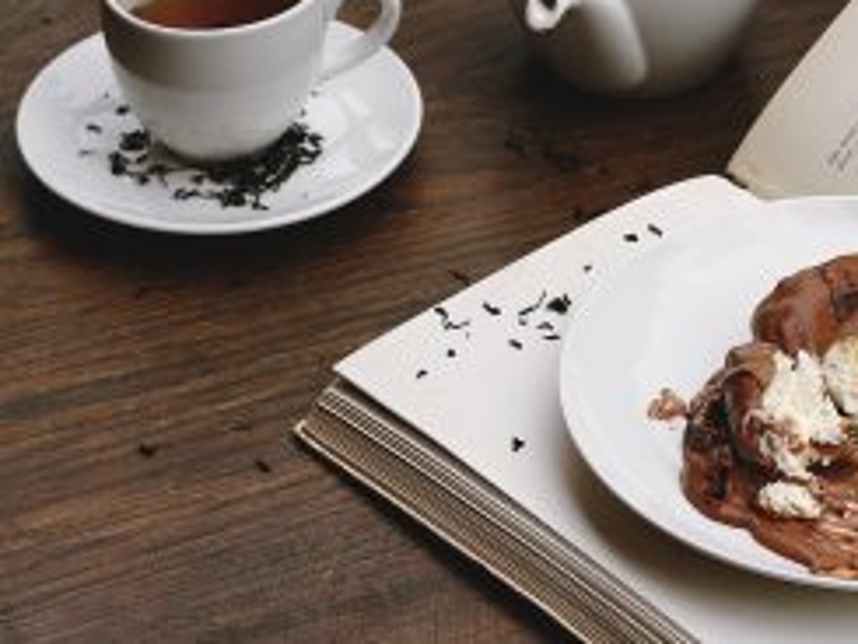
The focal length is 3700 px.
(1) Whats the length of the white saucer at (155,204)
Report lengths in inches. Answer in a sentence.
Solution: In the real world, the longest dimension of the white saucer at (155,204) is about 5 in.
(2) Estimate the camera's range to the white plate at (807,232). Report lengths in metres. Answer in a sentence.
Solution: The white plate at (807,232) lies at roughly 1.21 m from the camera.
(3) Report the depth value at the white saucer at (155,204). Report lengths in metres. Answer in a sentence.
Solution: The camera is separated from the white saucer at (155,204) by 1.23 m.
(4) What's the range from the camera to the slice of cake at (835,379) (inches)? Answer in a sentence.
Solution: The depth of the slice of cake at (835,379) is 45 in.
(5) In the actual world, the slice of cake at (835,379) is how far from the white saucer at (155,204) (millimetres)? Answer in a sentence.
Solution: The white saucer at (155,204) lies at a distance from the slice of cake at (835,379) of about 245 mm.
